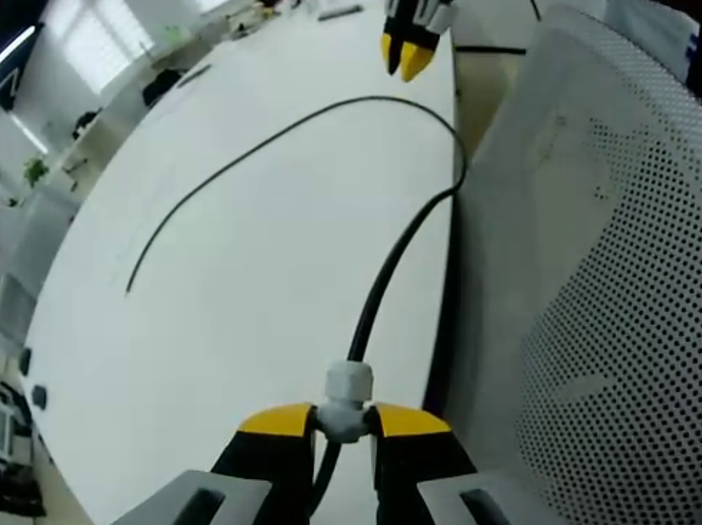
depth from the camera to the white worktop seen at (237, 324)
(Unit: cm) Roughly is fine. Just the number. 32
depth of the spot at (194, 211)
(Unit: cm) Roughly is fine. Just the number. 45
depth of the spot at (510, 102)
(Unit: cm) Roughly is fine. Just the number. 21
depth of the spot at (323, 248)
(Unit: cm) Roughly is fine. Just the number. 34
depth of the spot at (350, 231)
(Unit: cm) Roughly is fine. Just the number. 34
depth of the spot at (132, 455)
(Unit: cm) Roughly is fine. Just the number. 27
